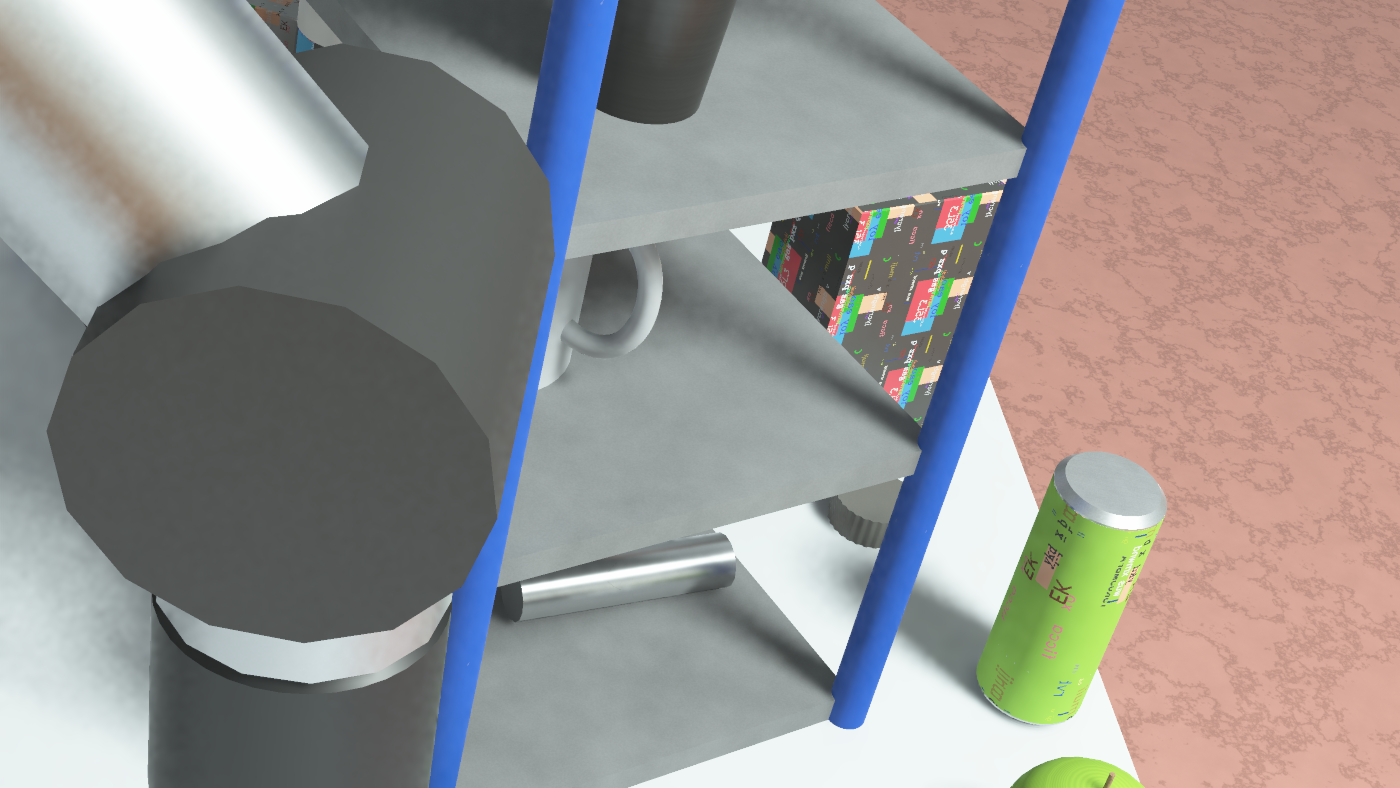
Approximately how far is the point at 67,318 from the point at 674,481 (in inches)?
16.60

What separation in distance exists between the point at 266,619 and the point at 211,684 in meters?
0.043

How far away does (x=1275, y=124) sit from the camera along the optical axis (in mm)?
3705

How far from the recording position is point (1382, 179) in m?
3.627

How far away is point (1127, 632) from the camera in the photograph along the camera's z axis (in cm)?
257.2

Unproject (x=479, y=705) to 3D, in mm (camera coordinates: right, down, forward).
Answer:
(-97, 137, 966)

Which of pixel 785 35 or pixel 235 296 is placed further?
pixel 785 35

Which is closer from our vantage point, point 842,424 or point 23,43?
point 23,43

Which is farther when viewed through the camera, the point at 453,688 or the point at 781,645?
the point at 781,645

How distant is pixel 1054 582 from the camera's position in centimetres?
99.7

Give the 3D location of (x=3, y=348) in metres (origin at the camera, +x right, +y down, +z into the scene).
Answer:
(-0.353, -0.023, 1.111)

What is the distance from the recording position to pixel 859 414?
93.7 centimetres

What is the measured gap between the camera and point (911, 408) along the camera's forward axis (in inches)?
46.64

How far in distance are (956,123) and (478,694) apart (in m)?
0.335

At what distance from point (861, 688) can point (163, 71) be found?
65.2 centimetres

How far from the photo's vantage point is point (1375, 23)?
412.8 cm

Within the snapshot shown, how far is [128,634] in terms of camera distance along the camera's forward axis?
0.974 m
